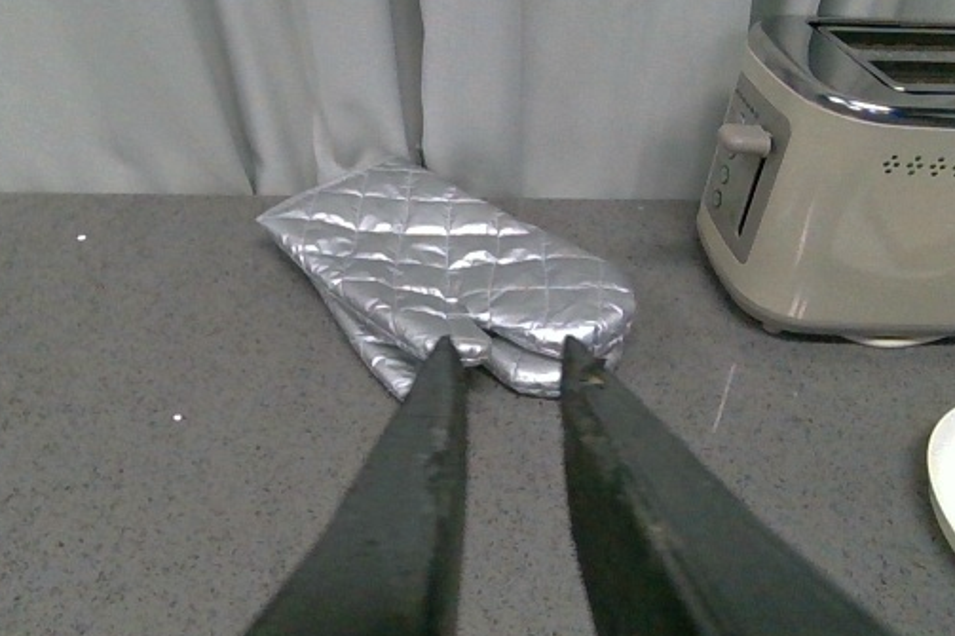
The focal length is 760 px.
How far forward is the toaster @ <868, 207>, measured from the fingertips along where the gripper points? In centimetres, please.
32.3 centimetres in the pointing direction.
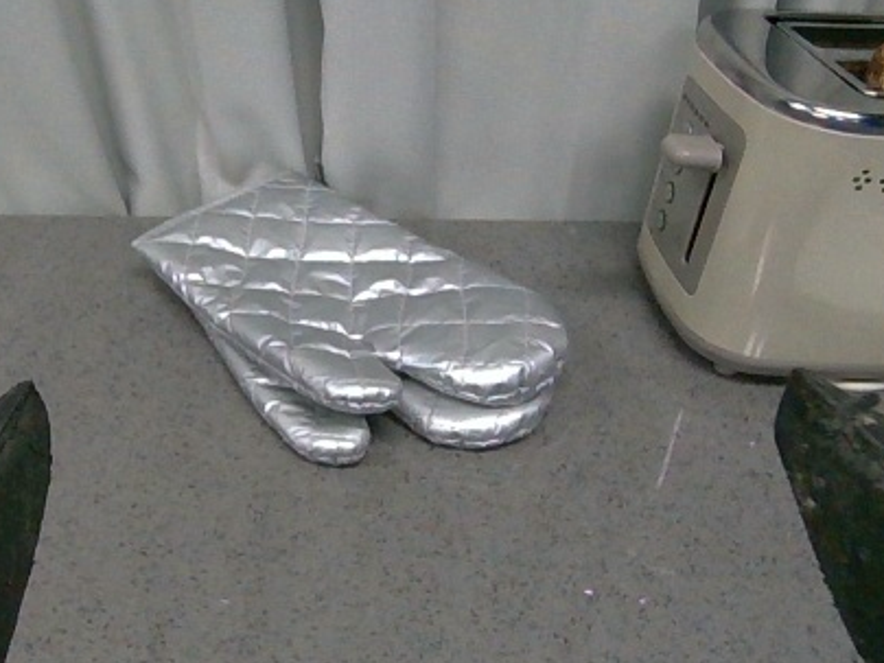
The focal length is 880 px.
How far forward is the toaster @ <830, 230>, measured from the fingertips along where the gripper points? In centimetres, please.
32.2 centimetres in the pointing direction.
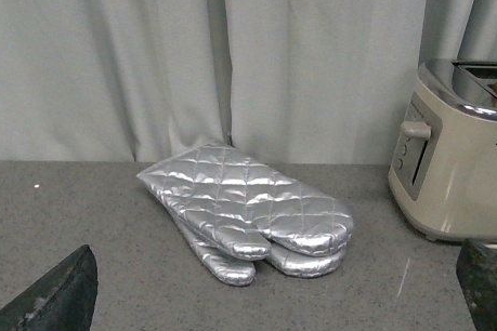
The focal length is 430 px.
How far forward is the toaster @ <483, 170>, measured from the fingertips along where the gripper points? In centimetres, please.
32.2 centimetres in the pointing direction.
